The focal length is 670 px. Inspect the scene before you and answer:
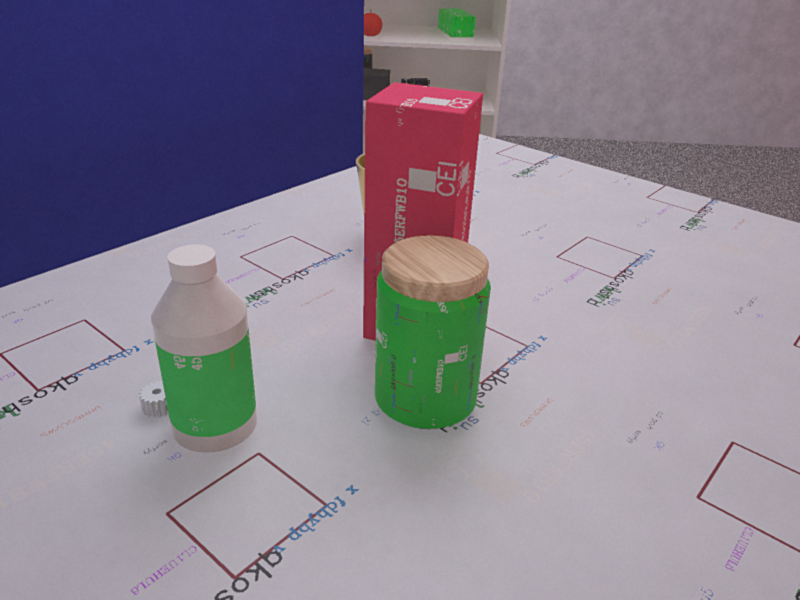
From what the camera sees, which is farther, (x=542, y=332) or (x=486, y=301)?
(x=542, y=332)

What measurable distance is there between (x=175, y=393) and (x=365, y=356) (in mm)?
181

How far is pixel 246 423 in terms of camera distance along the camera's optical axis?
490 mm

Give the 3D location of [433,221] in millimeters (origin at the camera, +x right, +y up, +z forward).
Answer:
(27, 63, 532)

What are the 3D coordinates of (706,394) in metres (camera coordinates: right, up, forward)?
(0.259, -0.080, 0.562)

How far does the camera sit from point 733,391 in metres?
0.567

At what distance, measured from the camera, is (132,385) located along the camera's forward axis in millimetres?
543

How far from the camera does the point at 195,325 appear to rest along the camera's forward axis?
0.430 m

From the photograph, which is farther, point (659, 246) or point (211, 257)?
point (659, 246)

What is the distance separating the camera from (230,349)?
448mm

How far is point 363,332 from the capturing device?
1.999 ft

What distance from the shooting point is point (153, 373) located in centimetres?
55.8

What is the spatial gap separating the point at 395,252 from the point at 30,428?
302mm

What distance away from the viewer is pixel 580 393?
55.6 cm

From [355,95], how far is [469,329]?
950 mm

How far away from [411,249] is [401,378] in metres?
0.094

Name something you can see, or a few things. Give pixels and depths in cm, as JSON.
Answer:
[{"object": "box", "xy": [416, 172], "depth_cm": 51.6}, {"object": "bottle", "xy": [204, 354], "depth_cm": 43.8}]

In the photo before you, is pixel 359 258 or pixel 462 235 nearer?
pixel 462 235
